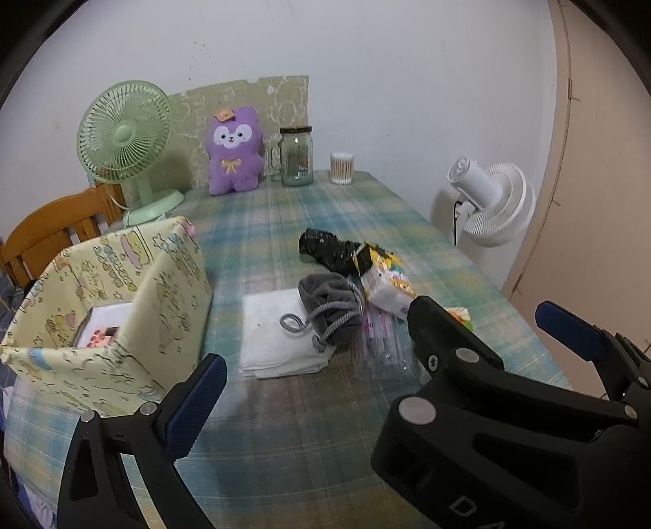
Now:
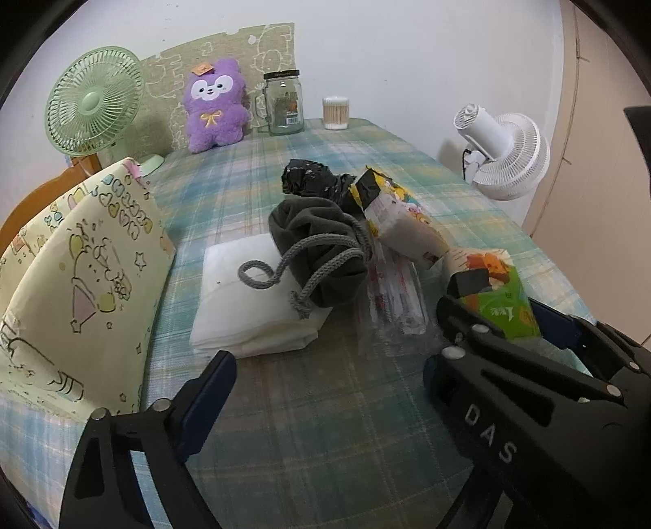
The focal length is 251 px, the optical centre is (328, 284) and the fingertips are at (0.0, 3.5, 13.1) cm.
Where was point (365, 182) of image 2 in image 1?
[363, 255]
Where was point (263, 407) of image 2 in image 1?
[289, 410]
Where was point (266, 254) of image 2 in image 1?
[292, 306]
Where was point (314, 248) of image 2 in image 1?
[330, 309]
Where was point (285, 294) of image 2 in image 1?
[309, 336]
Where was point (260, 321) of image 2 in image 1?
[290, 353]
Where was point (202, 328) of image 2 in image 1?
[247, 356]
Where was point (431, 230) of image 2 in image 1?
[407, 294]
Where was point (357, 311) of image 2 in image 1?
[354, 348]
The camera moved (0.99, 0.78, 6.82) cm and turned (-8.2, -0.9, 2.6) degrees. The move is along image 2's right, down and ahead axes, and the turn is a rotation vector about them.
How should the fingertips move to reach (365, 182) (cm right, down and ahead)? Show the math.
Same point in image 1: (363, 255)
Lens distortion: too large to triangulate
Depth ≈ 16.1 cm
Right of the camera ≈ 2.6 cm
Down from the camera ≈ -7.1 cm
From the fingertips = (right, down, depth) − fingertips = (2.6, -7.1, 16.1) − (0.0, 3.5, 13.1) = (2.6, -10.6, 3.0) cm
Between the fingers? no
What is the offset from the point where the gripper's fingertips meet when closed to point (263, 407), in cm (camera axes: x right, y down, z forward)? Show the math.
Same point in image 1: (289, 410)
Lens distortion: too large to triangulate
Depth ≈ 11.1 cm
Right of the camera ≈ -3.2 cm
Down from the camera ≈ 6.1 cm
From the fingertips = (right, down, depth) − fingertips = (-3.2, 6.1, 11.1) − (0.0, 3.5, 13.1) = (-3.2, 2.6, -2.0) cm
Between the fingers? no
